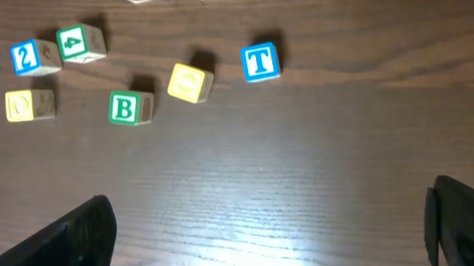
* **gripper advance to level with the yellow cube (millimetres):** 204
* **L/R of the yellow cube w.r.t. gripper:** left
